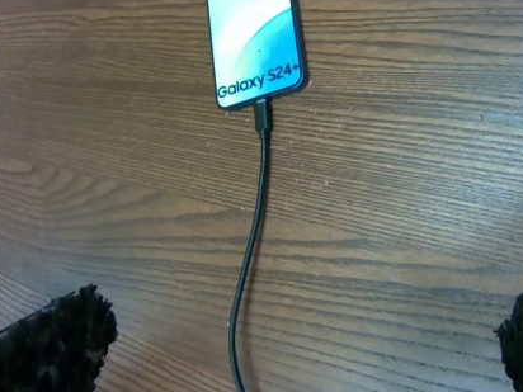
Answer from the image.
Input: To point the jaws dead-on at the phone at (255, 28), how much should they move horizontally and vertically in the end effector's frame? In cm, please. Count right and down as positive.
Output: [-4.3, -3.5]
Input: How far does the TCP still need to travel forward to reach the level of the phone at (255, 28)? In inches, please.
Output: 9.4
